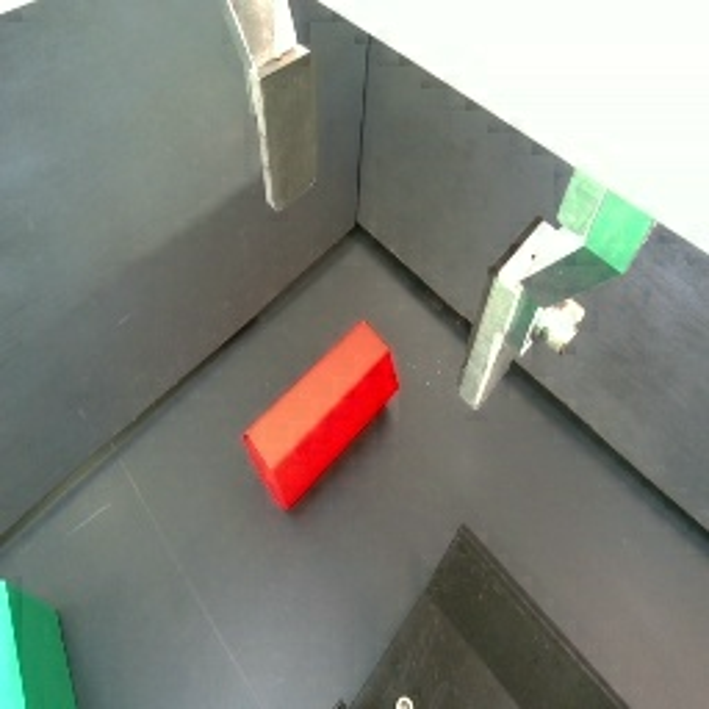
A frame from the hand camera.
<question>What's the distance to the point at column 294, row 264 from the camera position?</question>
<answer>37.6 centimetres</answer>
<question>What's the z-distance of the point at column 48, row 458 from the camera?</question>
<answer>29.0 centimetres</answer>
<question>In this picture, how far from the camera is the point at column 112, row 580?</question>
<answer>27.4 centimetres</answer>
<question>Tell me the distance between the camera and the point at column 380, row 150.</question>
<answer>39.6 centimetres</answer>
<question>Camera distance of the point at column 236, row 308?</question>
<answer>35.2 centimetres</answer>
